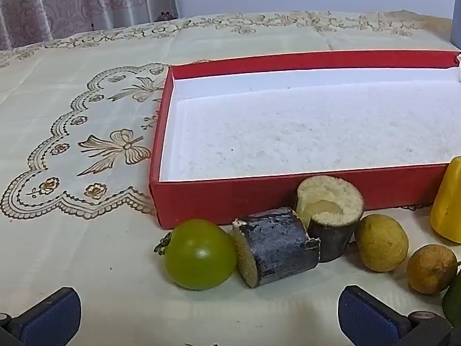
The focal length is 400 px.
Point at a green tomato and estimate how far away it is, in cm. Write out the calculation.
Pixel: (200, 258)
Edge pixels: (176, 227), (221, 282)
Apparent size = √((221 − 176)² + (282 − 227)²) = 71 px
Physical size ≈ 3.5 cm
Distance = focal length × physical size / apparent size = 400 × 3.5 / 71 = 19.7 cm
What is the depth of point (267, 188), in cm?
21.4
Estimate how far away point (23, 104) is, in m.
0.429
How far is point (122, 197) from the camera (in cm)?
26.5
